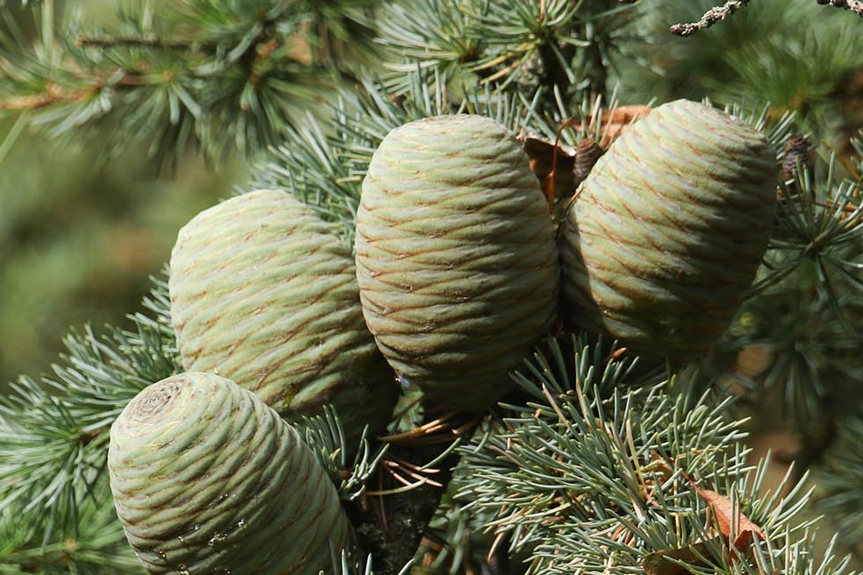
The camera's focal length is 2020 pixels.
Depth to point (269, 65), please. In mm, please.
648 mm
Depth to the ripening cone located at (455, 257), please. In mm, please.
501 mm
Depth to point (515, 347), please. In mm, please.
521 mm
Depth to point (788, 327), please. In mm, please.
626 mm
